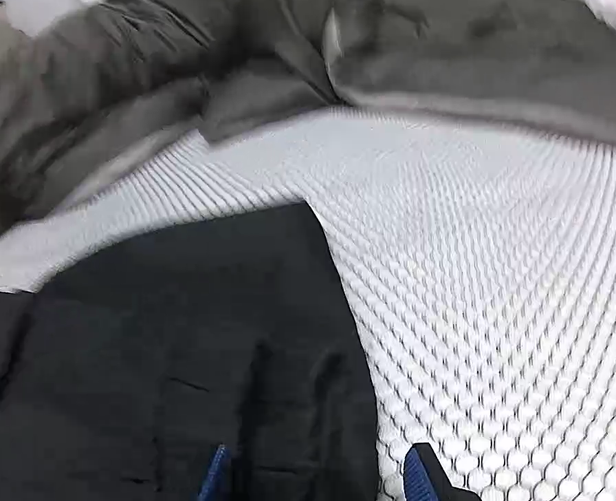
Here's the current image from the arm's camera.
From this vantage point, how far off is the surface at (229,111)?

Maybe 56.8 cm.

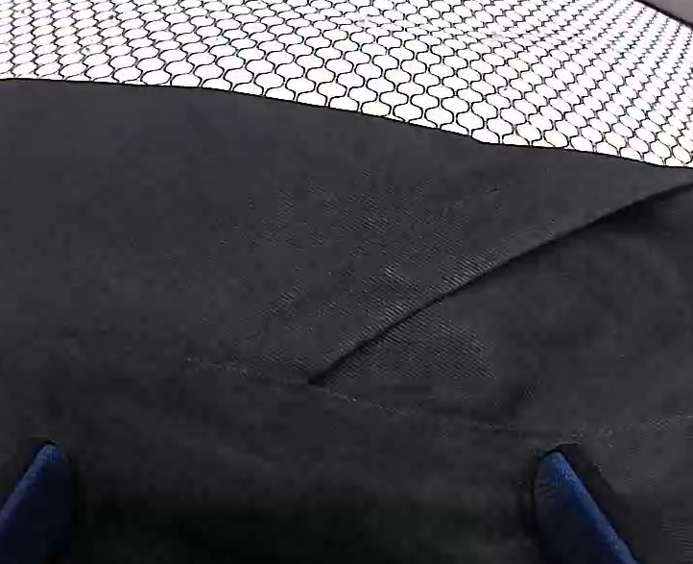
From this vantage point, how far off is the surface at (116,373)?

Maybe 11.3 cm.

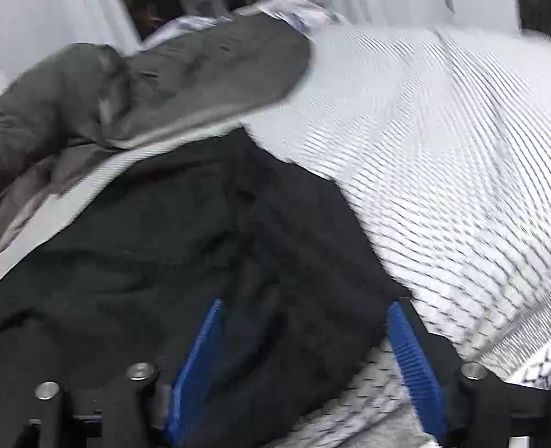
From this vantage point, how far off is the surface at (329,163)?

Maybe 36.6 cm.

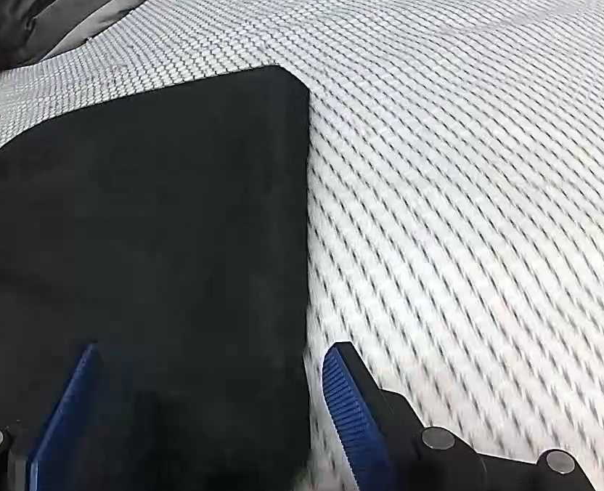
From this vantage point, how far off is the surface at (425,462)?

Maybe 7.2 cm.

